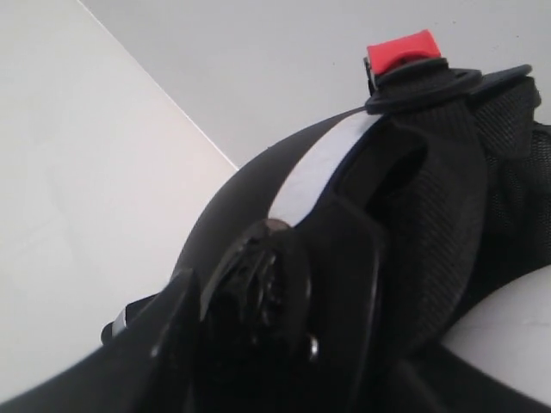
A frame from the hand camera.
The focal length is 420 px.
Which sits in front relative to the camera, the point at (112, 163) or the point at (196, 322)?

point at (196, 322)

distance the point at (86, 175) and the point at (130, 230)
In centimetres, please. Just the number.

13.4

distance from the point at (112, 163) to the point at (31, 198) (centimetres)? Just the number.

14.7

Roughly how far is the point at (196, 322) from the point at (71, 120) in the actual scene (centimetres)? Just the number.

83.8

For this image, determine the depth of the point at (130, 230). In centimetres, please. Just the number.

75.8

Compare the depth of the point at (137, 394) and the point at (71, 120). Which is farther?

point at (71, 120)

